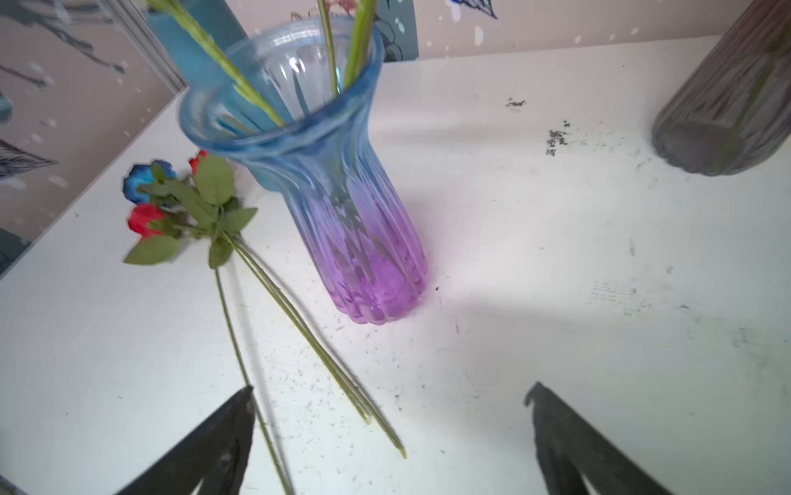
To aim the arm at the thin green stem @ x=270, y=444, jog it eleven centimetres to the left and eighteen centimetres down.
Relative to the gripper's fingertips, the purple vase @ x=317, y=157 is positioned three centimetres to the left, six centimetres up and seven centimetres forward.
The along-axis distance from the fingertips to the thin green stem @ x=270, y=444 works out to nine centimetres.
